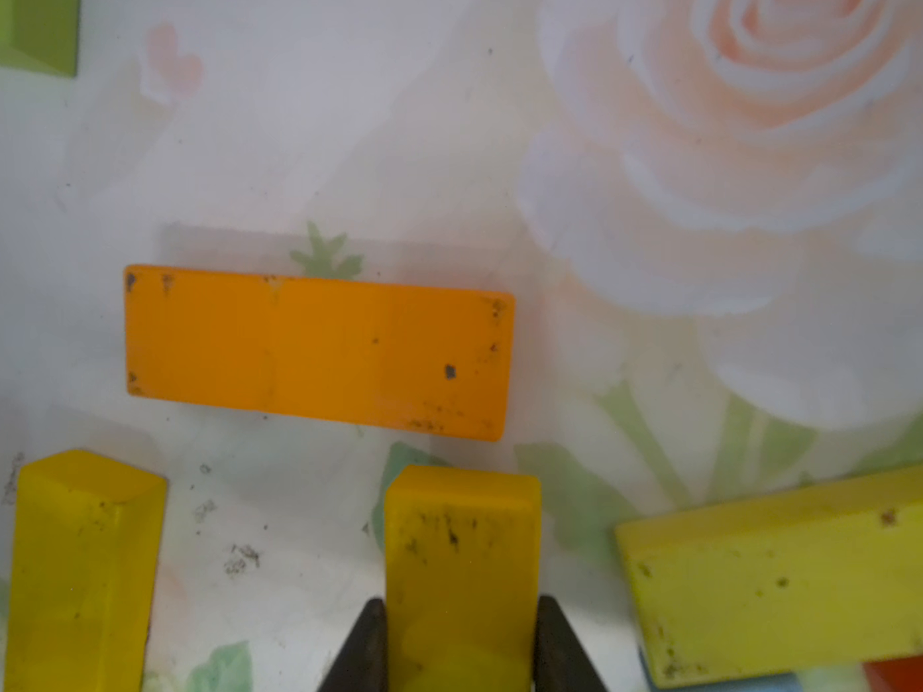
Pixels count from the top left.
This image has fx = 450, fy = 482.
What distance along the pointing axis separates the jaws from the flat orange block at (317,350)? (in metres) approx. 0.023 m
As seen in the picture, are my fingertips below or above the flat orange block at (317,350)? below
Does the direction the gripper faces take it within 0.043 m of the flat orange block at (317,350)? no
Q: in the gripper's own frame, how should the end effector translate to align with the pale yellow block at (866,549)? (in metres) 0.077 m right, 0.020 m up
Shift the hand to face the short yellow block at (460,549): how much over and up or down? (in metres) 0.000 m left, 0.021 m up
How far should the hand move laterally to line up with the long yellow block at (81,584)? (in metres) 0.095 m left
